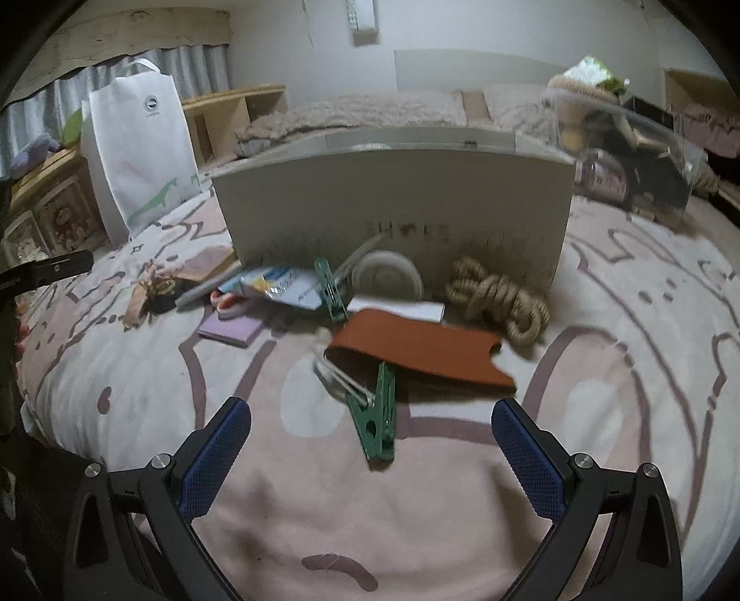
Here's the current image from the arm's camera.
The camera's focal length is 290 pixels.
> Could you estimate how far point (176,176) is from the camera, in mm? Digits only.
493
> Checking: how far is point (357,74) from my camera right now, in mm? Digits only.
957
> Compute the depth of point (425,186) in camera coordinates. Measure in mm. Digits only.
178
> Depth order question: does point (374,459) come after point (470,332) going away from the camera? Return a boolean.
False
> How far off is point (309,451) from whoever took this picture, in mm? Digits only.
134
> How far away from the viewer does point (598,400) sit, in mm? Digits only.
129
> For the log: distance between point (309,451) and point (425,186), in mm? Digits only.
179
